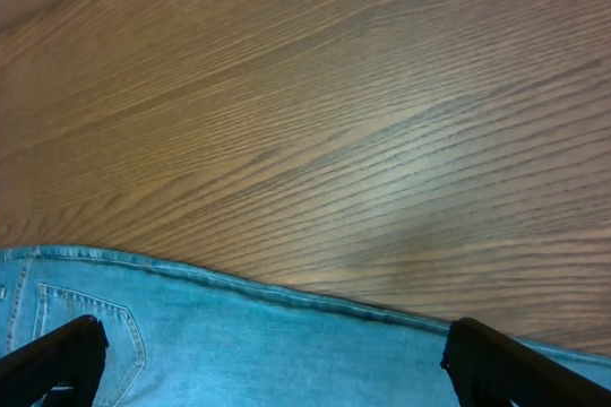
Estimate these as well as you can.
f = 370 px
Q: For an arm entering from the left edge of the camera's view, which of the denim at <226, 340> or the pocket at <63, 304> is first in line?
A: the pocket
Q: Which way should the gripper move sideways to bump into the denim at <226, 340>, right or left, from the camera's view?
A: left
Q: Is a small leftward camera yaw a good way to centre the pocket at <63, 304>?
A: yes
